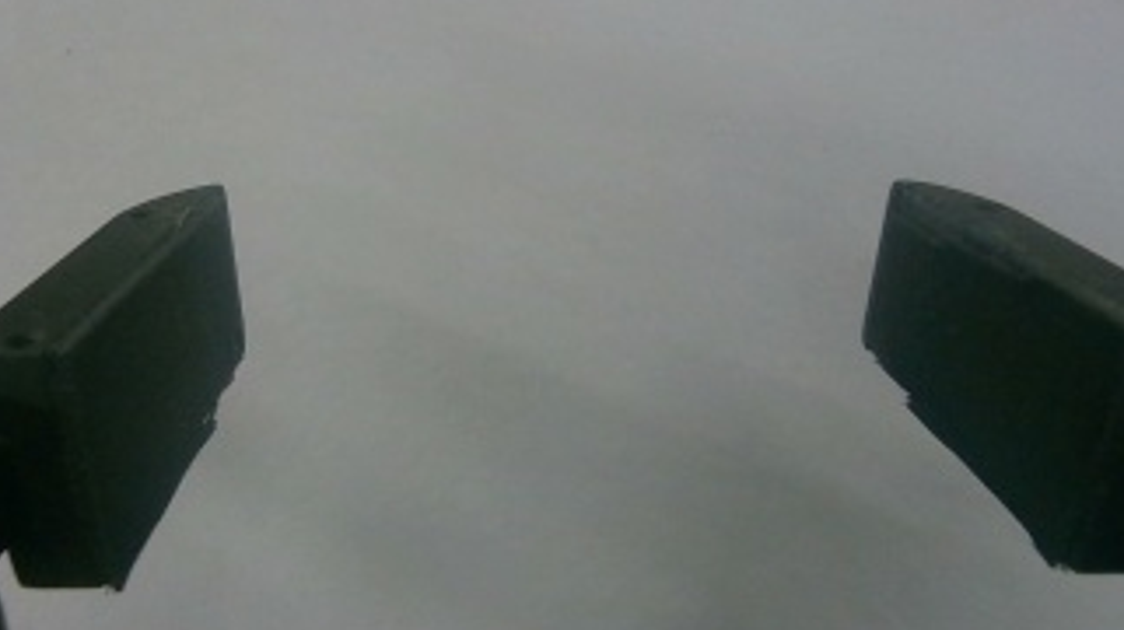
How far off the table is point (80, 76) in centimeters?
It's 0.0 centimeters up.
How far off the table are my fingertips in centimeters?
I'd estimate 2.6 centimeters.
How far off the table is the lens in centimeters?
It's 12.8 centimeters up.
